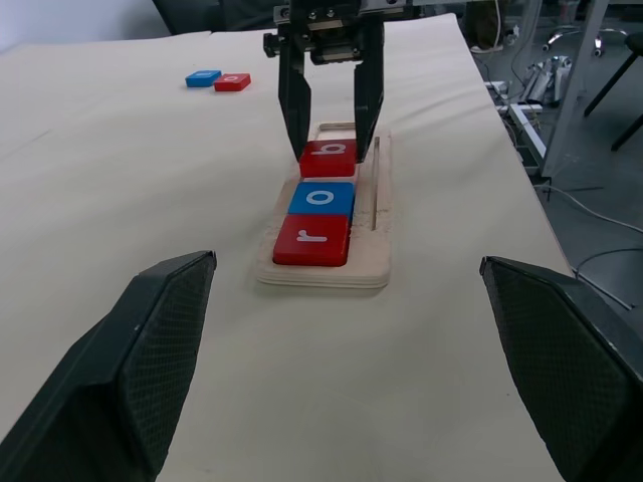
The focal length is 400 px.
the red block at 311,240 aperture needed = 3.3 cm
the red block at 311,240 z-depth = 18.3 cm
